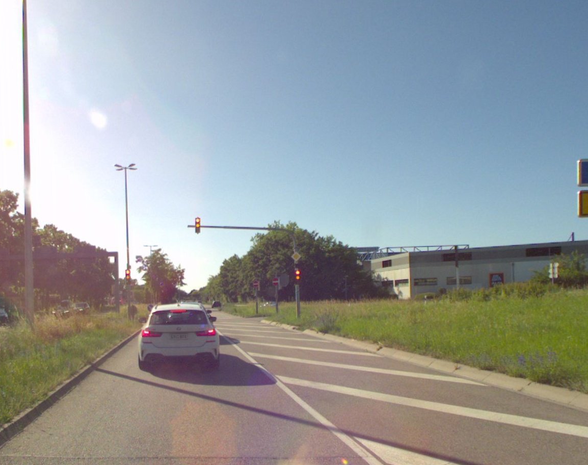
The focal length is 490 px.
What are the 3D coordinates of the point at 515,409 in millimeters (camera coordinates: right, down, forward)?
(2896, 2404, 7402)

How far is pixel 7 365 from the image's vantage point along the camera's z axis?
7.60 metres

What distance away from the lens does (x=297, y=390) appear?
8242 mm

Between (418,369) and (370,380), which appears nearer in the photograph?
(370,380)

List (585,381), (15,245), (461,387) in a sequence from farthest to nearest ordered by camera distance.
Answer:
1. (15,245)
2. (461,387)
3. (585,381)

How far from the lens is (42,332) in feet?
44.7

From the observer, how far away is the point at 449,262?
281ft

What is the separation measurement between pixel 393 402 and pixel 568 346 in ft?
15.1

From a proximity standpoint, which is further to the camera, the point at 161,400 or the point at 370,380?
the point at 370,380

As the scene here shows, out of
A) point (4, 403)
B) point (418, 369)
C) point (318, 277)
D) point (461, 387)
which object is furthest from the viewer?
point (318, 277)

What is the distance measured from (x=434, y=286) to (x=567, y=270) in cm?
2329

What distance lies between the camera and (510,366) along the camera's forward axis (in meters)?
9.80

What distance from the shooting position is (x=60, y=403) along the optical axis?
6.65m

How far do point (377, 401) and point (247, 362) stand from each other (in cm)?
472

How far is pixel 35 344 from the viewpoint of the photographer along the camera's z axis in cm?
1112

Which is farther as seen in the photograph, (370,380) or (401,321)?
(401,321)

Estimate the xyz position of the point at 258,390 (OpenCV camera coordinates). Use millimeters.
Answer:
(-621, 2611, 8190)

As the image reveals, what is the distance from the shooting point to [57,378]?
779 centimetres

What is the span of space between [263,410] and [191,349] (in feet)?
11.7

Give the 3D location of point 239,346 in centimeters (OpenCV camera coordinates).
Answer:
(-180, 360, 1562)

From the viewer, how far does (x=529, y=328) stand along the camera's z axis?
15.4 m

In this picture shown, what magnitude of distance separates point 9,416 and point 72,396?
6.51 ft

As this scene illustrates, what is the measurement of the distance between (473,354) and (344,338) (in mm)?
7378
